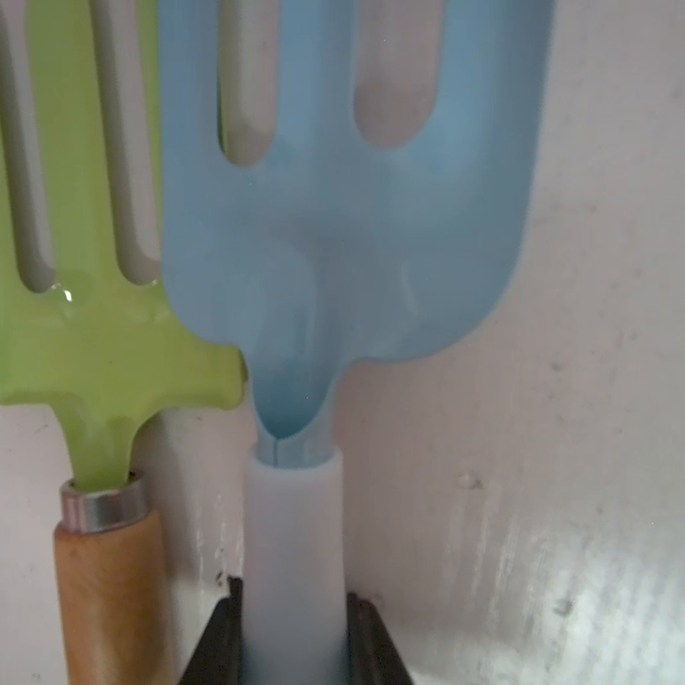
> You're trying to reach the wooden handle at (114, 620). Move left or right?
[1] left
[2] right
1
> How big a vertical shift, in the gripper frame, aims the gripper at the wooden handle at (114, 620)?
up 0.5 centimeters
